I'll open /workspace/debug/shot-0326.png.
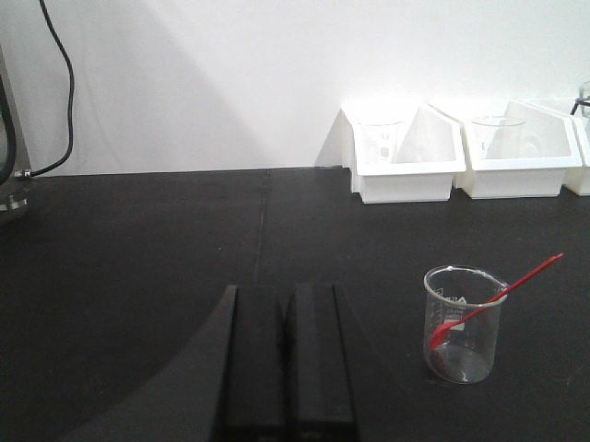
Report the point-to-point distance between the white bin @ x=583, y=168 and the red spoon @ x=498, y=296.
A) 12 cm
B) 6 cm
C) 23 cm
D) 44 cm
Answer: D
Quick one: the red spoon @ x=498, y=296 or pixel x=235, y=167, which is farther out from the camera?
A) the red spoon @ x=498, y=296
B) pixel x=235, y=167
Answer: B
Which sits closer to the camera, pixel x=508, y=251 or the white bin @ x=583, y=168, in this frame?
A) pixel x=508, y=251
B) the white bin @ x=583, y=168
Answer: A
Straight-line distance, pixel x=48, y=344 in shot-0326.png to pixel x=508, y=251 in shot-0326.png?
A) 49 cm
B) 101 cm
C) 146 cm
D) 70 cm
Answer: A
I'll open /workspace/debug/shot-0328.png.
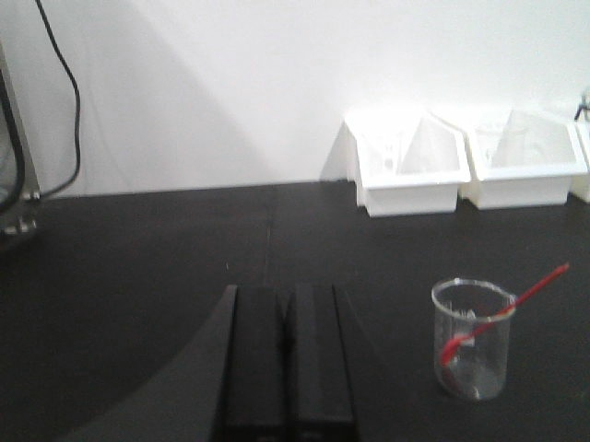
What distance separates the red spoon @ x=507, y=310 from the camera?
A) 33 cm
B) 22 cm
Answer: A
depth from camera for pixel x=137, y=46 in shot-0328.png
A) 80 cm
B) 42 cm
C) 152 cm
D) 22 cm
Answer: A
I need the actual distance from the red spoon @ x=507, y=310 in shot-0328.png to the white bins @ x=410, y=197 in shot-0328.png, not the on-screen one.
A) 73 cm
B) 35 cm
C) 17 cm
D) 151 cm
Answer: B
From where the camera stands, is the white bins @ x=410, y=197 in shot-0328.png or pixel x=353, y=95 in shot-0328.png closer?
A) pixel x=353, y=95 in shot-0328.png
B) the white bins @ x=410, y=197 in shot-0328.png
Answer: B
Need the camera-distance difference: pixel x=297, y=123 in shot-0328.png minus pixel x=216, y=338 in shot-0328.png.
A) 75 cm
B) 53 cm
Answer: A
